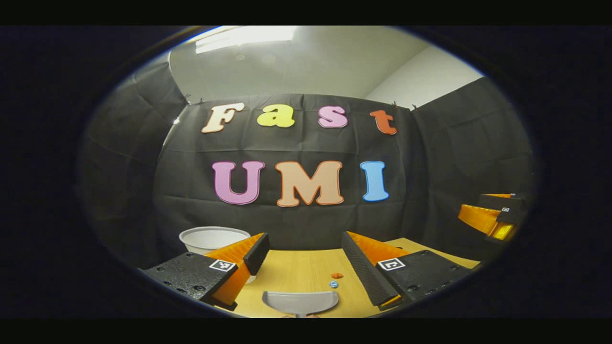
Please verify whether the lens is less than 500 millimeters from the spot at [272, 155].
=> Nope
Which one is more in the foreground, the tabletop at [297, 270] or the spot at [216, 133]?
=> The nearer one is the tabletop at [297, 270].
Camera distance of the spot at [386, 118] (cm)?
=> Maybe 110.6 centimeters.
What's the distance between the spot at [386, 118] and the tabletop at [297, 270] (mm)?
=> About 1406 millimeters.
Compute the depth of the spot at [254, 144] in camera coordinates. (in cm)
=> Close to 91.6 centimeters.
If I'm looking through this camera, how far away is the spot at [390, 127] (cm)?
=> The camera is 109.0 centimeters from the spot at [390, 127].
